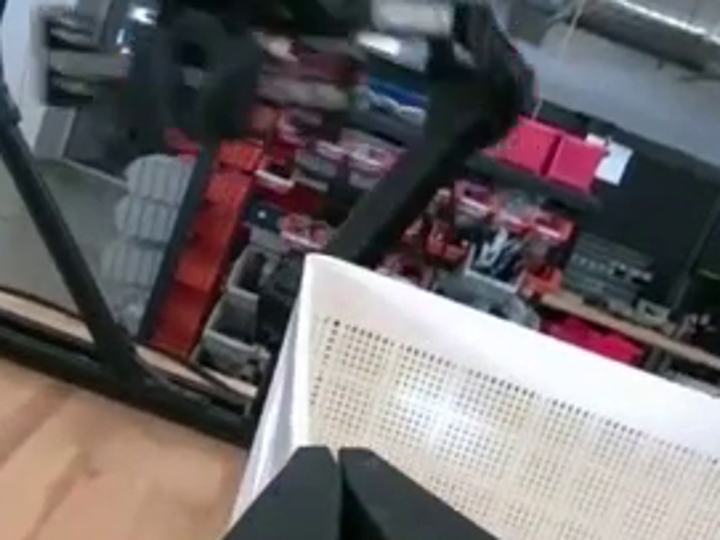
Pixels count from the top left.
Find the distance between the point at (628, 528) and the camera. I need it in cm. Digits only.
40.7

Find the distance between the point at (171, 416) and the camera. I need it in cm. Digits only.
70.4

Find the distance between the point at (575, 379) and the camera. I need it in cm. Digits only.
40.3

